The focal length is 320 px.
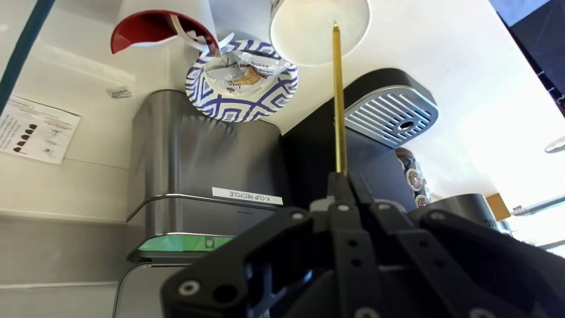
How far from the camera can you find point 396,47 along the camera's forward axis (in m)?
0.460

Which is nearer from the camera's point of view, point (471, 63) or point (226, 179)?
point (226, 179)

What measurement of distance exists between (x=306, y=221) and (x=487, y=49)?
0.513 metres

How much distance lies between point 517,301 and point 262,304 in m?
0.077

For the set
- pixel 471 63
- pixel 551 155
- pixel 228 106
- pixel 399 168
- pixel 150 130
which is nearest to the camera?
pixel 150 130

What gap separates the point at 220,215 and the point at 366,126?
295 mm

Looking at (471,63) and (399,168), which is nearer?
(471,63)

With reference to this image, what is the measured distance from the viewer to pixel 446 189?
101.3 centimetres

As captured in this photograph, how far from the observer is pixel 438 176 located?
90.7 centimetres

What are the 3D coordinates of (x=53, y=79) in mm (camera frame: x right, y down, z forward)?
(-294, -103, 410)

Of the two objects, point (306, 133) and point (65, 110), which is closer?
point (65, 110)

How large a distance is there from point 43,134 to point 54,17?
0.722 ft

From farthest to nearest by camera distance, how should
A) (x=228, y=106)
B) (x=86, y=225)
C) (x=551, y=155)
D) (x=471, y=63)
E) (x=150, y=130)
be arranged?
(x=551, y=155), (x=86, y=225), (x=471, y=63), (x=228, y=106), (x=150, y=130)

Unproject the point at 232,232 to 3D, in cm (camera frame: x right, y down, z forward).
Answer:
(-6.6, 9.0, 40.6)

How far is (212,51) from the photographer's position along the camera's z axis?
0.290m

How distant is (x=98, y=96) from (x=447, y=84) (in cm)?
54.3

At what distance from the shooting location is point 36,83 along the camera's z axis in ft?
1.350

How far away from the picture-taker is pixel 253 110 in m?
0.481

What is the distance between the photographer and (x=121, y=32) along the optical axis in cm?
25.8

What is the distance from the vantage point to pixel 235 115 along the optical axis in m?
0.476

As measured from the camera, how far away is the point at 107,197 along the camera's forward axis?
593mm

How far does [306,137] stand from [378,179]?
14.4cm

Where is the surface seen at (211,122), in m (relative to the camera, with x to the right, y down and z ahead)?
(-0.106, -0.055, 0.468)
